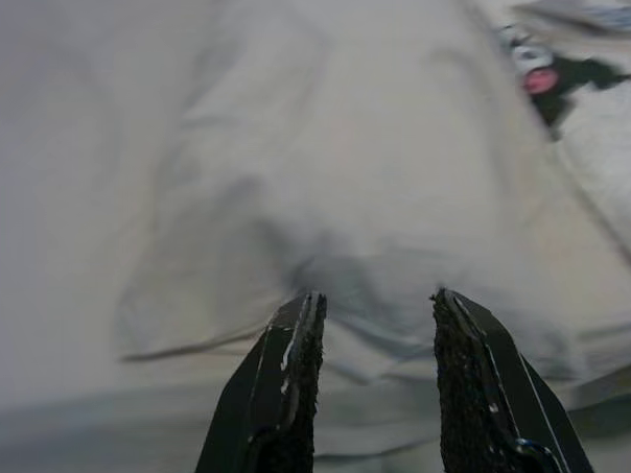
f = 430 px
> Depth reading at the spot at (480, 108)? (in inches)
15.4 inches
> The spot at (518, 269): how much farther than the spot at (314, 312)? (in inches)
8.3 inches
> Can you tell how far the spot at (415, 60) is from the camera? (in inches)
15.4 inches
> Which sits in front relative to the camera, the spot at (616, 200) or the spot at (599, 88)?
The spot at (616, 200)
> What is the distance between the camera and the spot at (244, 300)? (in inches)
13.6 inches
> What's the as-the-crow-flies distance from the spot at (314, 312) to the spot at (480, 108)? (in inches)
14.0 inches
